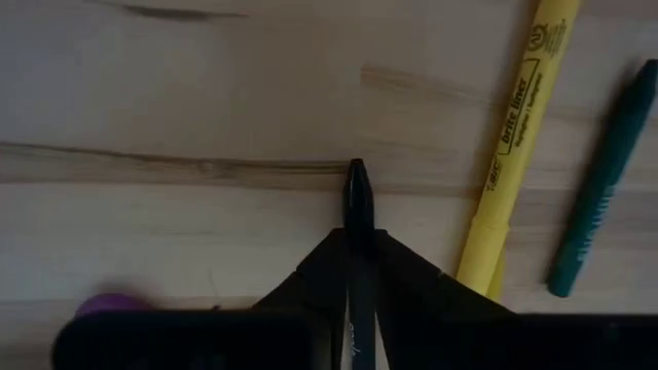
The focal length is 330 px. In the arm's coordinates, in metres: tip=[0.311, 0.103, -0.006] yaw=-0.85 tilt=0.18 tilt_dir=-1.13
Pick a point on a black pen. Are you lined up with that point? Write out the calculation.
Black pen: at (358, 200)
Where the gripper would land: (357, 235)
Offset right in the picture ~ -0.001 m
Offset up in the picture ~ 0.016 m
Picture right, in the arm's axes = (cos(yaw), sin(yaw)) = (cos(-0.85), sin(-0.85)) = (0.660, -0.751)
Picture up, in the arm's axes = (-sin(yaw), cos(yaw)) = (0.751, 0.660)
Move = offset right * picture right + offset up * picture up = -0.001 * (0.660, -0.751) + 0.016 * (0.751, 0.660) = (0.011, 0.011) m
New position = tip + move = (0.311, 0.103) + (0.011, 0.011) = (0.322, 0.114) m
Distance to move = sqrt(0.011**2 + 0.011**2) = 0.016 m
Lined up (within 0.02 m)? 0.016 < 0.02, so yes
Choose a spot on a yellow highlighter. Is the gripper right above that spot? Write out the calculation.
Yellow highlighter: at (514, 134)
Where the gripper would land: (357, 235)
Offset right in the picture ~ 0.047 m
Offset up in the picture ~ 0.036 m
Picture right, in the arm's axes = (cos(yaw), sin(yaw)) = (cos(-0.85), sin(-0.85)) = (0.660, -0.751)
Picture up, in the arm's axes = (-sin(yaw), cos(yaw)) = (0.751, 0.660)
Move = offset right * picture right + offset up * picture up = 0.047 * (0.660, -0.751) + 0.036 * (0.751, 0.660) = (0.058, -0.012) m
New position = tip + move = (0.311, 0.103) + (0.058, -0.012) = (0.369, 0.091) m
Distance to move = sqrt(0.058**2 + (-0.012)**2) = 0.059 m
Lined up (within 0.02 m)? 0.059 >= 0.02, so no
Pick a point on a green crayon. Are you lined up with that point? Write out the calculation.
Green crayon: at (602, 195)
Where the gripper would land: (357, 235)
Offset right in the picture ~ 0.086 m
Offset up in the picture ~ 0.012 m
Picture right, in the arm's axes = (cos(yaw), sin(yaw)) = (cos(-0.85), sin(-0.85)) = (0.660, -0.751)
Picture up, in the arm's axes = (-sin(yaw), cos(yaw)) = (0.751, 0.660)
Move = offset right * picture right + offset up * picture up = 0.086 * (0.660, -0.751) + 0.012 * (0.751, 0.660) = (0.066, -0.057) m
New position = tip + move = (0.311, 0.103) + (0.066, -0.057) = (0.377, 0.046) m
Distance to move = sqrt(0.066**2 + (-0.057)**2) = 0.087 m
Lined up (within 0.02 m)? 0.087 >= 0.02, so no
